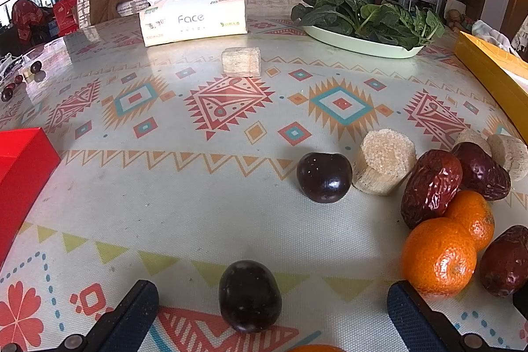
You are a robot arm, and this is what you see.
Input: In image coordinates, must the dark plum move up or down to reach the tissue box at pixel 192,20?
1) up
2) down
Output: 1)
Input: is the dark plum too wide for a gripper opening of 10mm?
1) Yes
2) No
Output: 1)
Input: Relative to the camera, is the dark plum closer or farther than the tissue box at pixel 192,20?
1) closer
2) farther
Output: 1)
